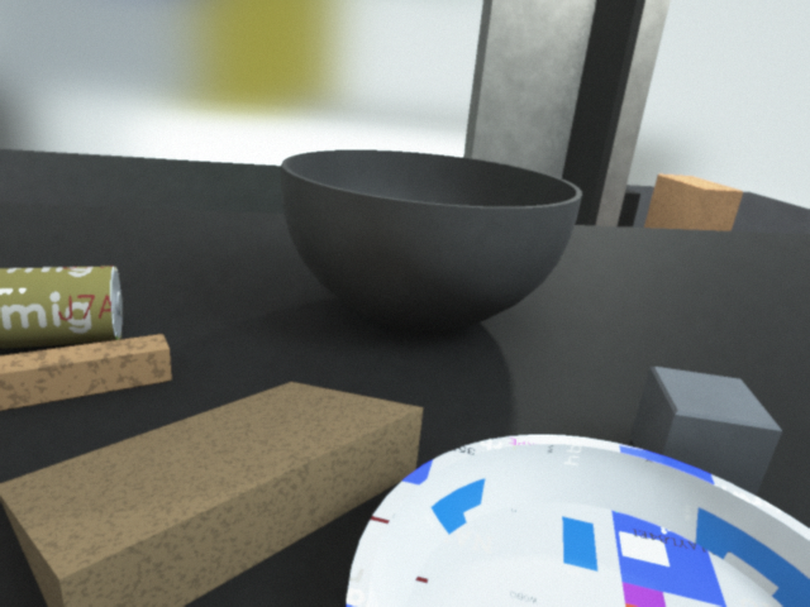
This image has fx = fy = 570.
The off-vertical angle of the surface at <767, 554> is 31 degrees.
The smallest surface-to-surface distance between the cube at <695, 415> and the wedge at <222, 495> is 7.9 cm.
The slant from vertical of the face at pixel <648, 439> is 0 degrees.
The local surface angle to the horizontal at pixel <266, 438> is 19 degrees.
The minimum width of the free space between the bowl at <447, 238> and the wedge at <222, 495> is 4.8 cm.
